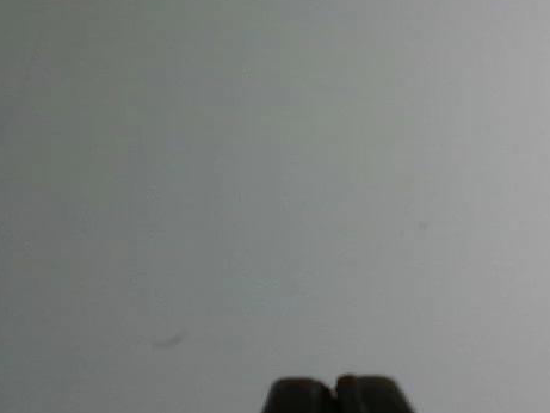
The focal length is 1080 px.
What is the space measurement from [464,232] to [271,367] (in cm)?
9.4

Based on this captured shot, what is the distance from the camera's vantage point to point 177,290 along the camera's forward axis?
1.374ft

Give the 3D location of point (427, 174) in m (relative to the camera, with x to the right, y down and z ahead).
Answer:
(0.062, -0.013, 0.436)

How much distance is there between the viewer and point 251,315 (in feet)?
1.374

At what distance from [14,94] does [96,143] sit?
0.038 meters

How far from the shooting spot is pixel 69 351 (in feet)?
1.350

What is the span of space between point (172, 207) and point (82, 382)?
0.074 metres

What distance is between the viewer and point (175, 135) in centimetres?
43.1

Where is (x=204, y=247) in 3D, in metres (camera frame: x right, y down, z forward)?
(-0.027, 0.016, 0.423)

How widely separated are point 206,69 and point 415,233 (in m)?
0.107

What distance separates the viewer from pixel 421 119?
440 millimetres

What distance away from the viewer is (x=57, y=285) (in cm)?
41.6

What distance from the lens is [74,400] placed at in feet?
1.339

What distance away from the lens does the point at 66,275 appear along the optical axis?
0.417 meters

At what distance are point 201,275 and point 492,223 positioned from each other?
119mm

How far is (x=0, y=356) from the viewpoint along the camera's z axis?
1.343 feet

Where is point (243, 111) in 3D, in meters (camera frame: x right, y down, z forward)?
(-0.012, -0.038, 0.435)

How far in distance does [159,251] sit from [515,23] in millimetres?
177
